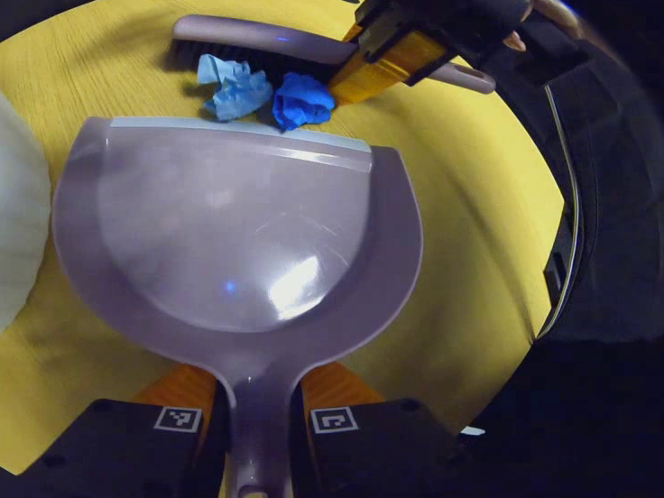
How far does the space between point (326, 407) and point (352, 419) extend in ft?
0.043

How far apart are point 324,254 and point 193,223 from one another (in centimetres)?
6.6

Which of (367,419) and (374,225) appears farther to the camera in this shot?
(374,225)

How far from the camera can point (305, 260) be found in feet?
0.457

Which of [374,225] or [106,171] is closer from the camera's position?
[106,171]

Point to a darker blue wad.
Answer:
(301, 101)

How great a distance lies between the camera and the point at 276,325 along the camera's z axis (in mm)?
129

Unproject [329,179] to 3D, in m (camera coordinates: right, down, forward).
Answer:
(0.000, -0.041, 0.147)

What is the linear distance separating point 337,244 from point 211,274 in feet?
0.212

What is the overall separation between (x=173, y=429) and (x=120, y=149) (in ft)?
0.448

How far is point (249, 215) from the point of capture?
130 mm

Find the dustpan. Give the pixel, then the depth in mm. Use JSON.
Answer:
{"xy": [238, 225], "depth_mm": 128}

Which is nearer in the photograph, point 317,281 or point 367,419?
point 367,419

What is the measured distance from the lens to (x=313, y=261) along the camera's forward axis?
0.462 feet

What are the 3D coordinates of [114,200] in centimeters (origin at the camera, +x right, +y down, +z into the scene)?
(-9.8, -2.6, 10.3)

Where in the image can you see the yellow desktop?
[472, 184]

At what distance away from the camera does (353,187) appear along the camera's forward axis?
0.501ft

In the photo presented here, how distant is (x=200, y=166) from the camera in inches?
4.74

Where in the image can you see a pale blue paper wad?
[234,87]

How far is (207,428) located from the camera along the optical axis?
0.213 feet

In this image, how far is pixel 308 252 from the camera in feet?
0.460
